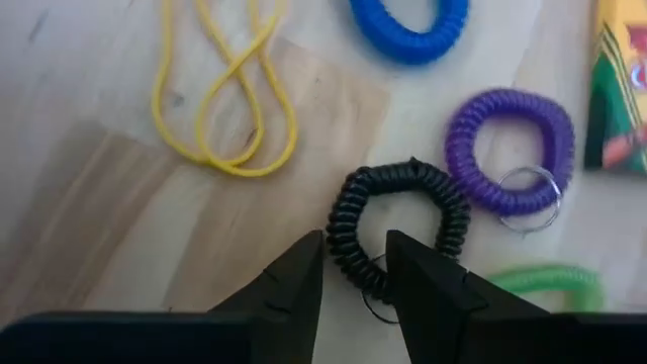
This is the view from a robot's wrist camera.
<question>How long is a straight line from the fingertips to the blue coil, in millimeters? Reply in plain English.</question>
<answer>The gap between the jaw tips and the blue coil is about 66 mm.</answer>
